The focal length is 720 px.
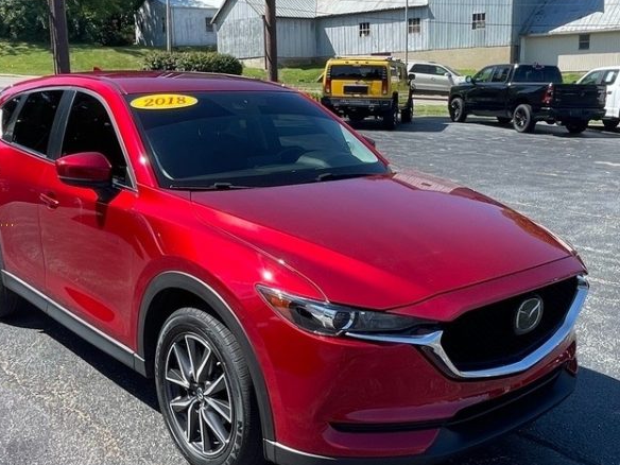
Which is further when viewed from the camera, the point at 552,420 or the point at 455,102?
the point at 455,102

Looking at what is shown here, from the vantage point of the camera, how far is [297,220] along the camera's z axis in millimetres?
3181

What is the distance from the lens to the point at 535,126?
2272 centimetres

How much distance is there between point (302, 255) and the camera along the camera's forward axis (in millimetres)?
2861

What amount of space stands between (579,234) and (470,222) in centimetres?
508

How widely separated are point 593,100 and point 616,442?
18112mm

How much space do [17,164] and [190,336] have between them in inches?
88.3

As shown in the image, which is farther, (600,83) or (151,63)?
(151,63)

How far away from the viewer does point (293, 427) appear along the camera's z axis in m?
2.77

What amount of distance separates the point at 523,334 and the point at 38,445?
7.73 ft

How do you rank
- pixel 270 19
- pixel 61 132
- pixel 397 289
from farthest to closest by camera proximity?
1. pixel 270 19
2. pixel 61 132
3. pixel 397 289

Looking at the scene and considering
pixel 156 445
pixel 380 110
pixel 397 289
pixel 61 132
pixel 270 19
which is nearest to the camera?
pixel 397 289

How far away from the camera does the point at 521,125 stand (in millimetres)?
21080

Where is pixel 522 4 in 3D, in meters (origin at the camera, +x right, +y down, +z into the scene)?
(11.95, -12.79, 40.96)

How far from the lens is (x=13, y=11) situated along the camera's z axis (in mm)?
53883

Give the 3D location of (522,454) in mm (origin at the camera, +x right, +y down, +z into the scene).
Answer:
(1024, 1071, 3504)

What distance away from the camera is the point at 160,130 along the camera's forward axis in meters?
3.86

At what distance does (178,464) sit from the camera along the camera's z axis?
3374 millimetres

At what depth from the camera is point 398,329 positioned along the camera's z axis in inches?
106

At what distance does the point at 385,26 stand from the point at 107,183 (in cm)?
4301

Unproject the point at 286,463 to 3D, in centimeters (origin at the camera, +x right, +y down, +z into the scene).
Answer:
(-9, 90, 283)

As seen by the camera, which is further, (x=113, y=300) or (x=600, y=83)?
(x=600, y=83)

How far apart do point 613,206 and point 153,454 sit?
7.91 metres
